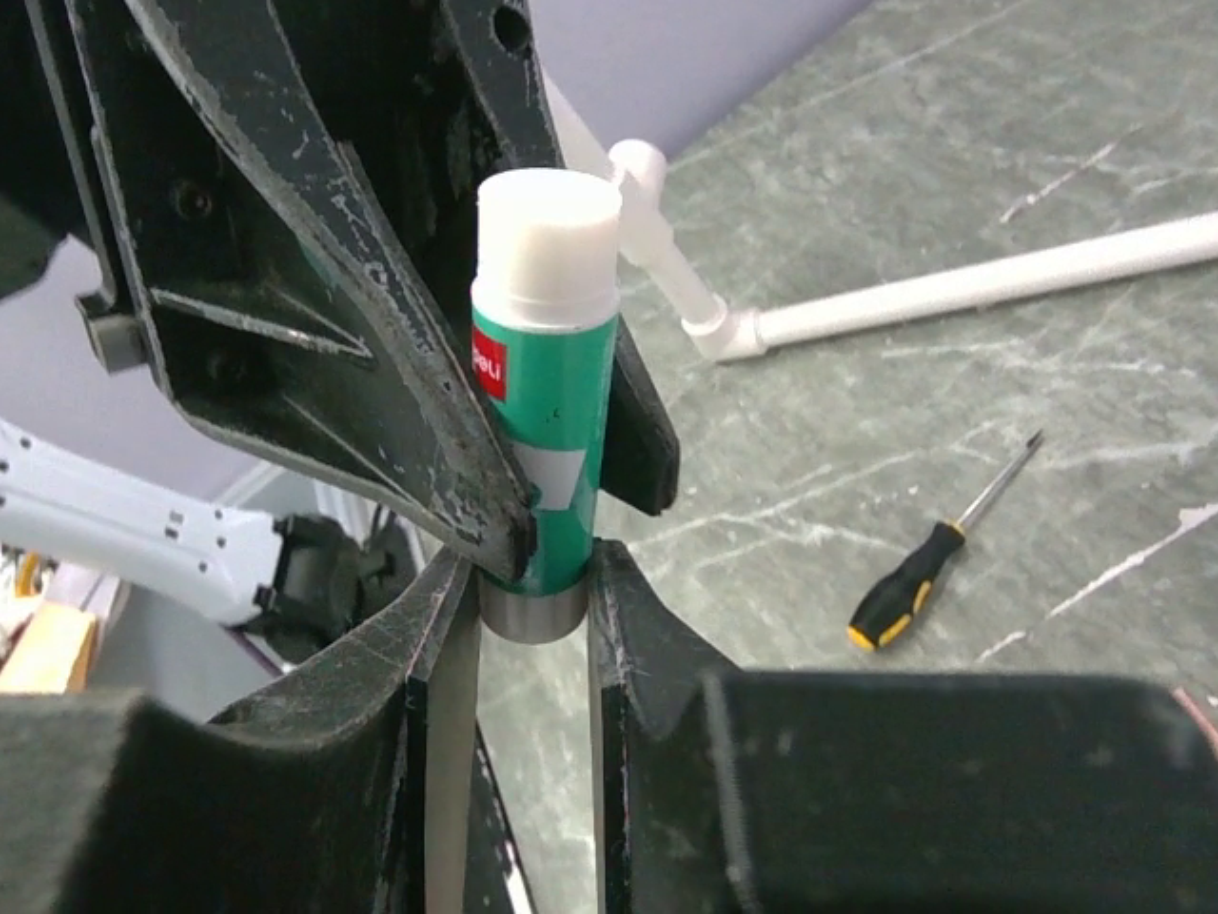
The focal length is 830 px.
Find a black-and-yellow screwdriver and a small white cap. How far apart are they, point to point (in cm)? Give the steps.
Black-and-yellow screwdriver: pixel (887, 610), depth ≈ 44.4 cm
Small white cap: pixel (550, 208), depth ≈ 9.8 cm
Difference in the image plane ≈ 20.6 cm
Depth difference = 44.4 − 9.8 = 34.6 cm
Total distance = √(difference in the image plane² + depth difference²) = √(20.6² + 34.6²) = 40.3 cm
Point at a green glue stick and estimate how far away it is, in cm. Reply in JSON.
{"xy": [545, 296], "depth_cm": 10.3}
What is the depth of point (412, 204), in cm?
15.6
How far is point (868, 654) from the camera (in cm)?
46.1
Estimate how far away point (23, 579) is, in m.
0.975
